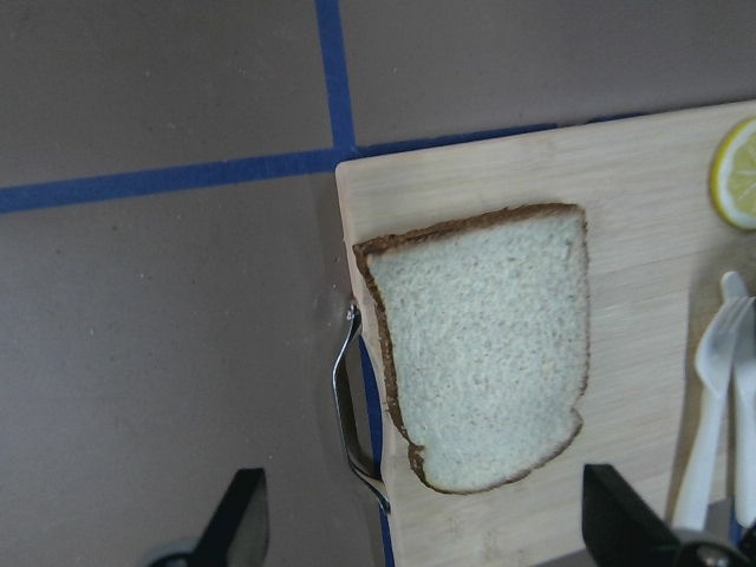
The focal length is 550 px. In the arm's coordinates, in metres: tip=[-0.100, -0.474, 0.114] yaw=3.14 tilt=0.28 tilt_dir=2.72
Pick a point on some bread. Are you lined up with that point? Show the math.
Bread: pixel (481, 295)
Going straight down, the gripper lands at: (347, 359)
Error right in the picture ≈ 0.060 m
Error up in the picture ≈ 0.033 m
Picture right, in the arm's axes = (cos(yaw), sin(yaw)) = (cos(3.14), sin(3.14)) = (-1.000, 0.002)
Picture up, in the arm's axes = (-sin(yaw), cos(yaw)) = (-0.002, -1.000)
Move = error right × picture right + error up × picture up = 0.060 × (-1.000, 0.002) + 0.033 × (-0.002, -1.000) = (-0.060, -0.033) m
Goal = tip + move = (-0.100, -0.474) + (-0.060, -0.033) = (-0.160, -0.507) m
Length of the move = √((-0.060)² + (-0.033)²) = 0.068 m
Lined up (within 0.02 m)? 0.068 ≥ 0.02, so no
